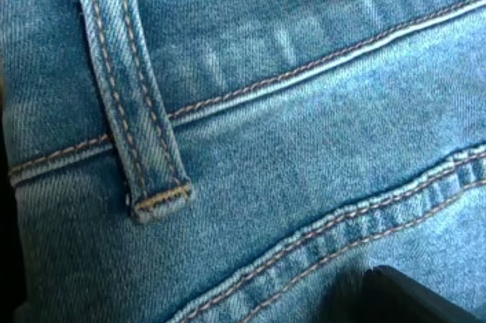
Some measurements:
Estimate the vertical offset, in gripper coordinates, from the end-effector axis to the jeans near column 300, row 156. It's 1.0 in up.
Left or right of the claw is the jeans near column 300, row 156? Right, no doubt.
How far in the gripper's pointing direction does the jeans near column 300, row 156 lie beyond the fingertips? 0.4 in more.
